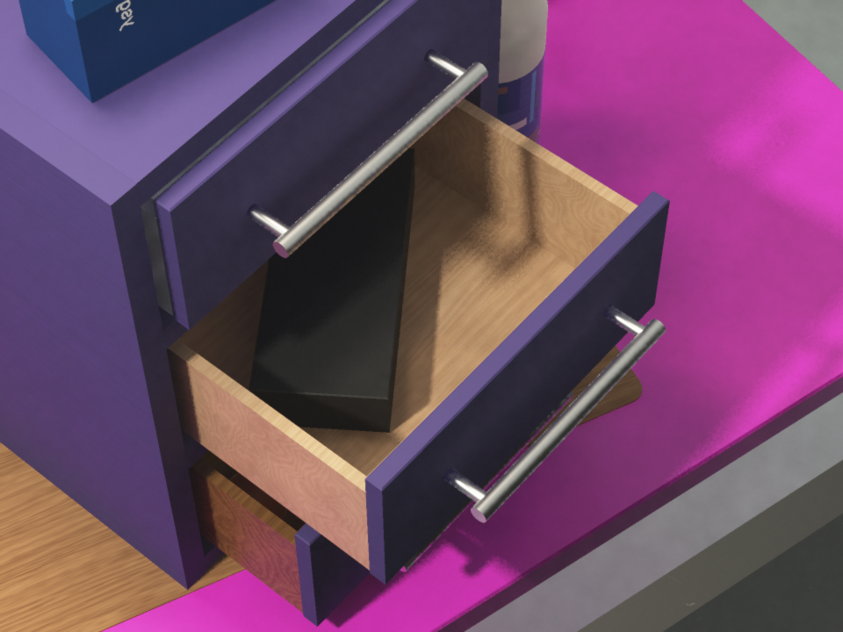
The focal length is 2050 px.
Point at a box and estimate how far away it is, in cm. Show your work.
Pixel: (339, 312)
Edge pixels: (266, 278), (403, 292)
Size in the image = sqrt((403 - 266)^2 + (292 - 278)^2) = 138 px
Physical size ≈ 8.4 cm
Depth = focal length * physical size / size in the image = 2050 * 8.4 / 138 = 124.8 cm
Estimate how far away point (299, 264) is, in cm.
125.1
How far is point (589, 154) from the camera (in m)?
1.544
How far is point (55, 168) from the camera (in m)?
1.024
